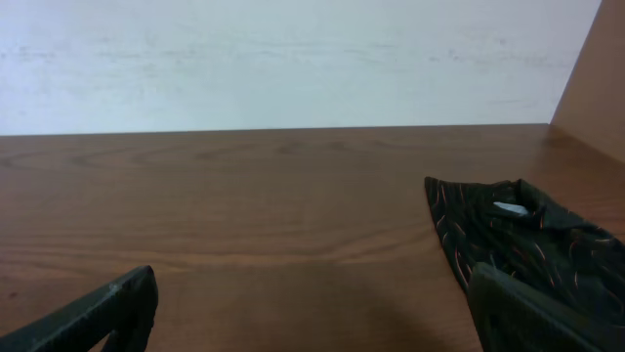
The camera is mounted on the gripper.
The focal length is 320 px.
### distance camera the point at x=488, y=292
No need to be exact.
Somewhere near 8 cm.

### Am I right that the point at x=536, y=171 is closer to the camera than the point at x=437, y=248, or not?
nope

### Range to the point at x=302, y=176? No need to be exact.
Its depth is about 47 cm.

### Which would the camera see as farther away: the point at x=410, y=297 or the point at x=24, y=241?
The point at x=24, y=241 is further.

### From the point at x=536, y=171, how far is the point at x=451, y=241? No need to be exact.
Just about 25 cm.

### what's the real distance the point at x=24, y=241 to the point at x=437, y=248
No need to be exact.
My estimate is 45 cm.

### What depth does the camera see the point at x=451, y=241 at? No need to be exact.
Approximately 34 cm.

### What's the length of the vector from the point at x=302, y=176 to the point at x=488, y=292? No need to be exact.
They're about 39 cm apart.

